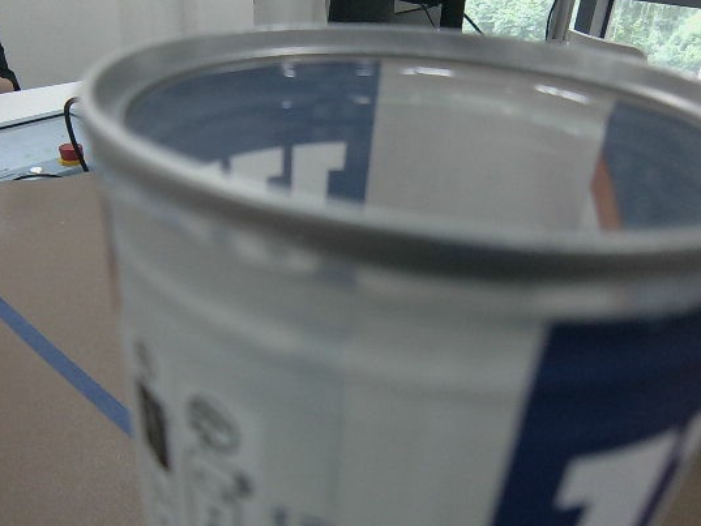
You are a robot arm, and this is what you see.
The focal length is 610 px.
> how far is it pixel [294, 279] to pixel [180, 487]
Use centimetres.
They're about 4.3 cm apart.
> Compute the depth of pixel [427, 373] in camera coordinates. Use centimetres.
Looks like 8.0 cm.
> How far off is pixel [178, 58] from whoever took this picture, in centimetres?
19.4 cm, roughly.
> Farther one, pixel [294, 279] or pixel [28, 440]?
That's pixel [28, 440].
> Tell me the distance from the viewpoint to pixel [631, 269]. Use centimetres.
Depth: 9.4 cm.
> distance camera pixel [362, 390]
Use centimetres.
Depth: 8.1 cm.
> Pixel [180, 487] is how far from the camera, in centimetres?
It's 9.7 cm away.
